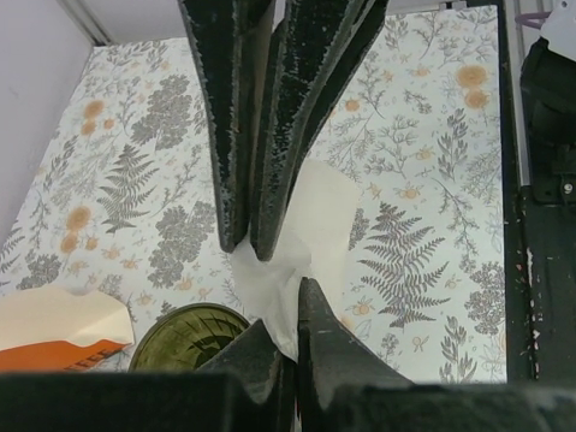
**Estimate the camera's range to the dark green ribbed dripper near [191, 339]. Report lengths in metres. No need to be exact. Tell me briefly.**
Approximately 0.36 m.

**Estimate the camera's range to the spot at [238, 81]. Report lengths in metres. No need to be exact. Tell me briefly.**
Approximately 0.09 m.

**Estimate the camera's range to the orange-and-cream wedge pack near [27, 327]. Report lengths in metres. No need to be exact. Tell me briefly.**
Approximately 0.52 m.

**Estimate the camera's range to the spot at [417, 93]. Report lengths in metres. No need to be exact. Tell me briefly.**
Approximately 0.64 m.

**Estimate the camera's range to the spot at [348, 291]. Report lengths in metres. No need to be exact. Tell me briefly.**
Approximately 0.54 m.

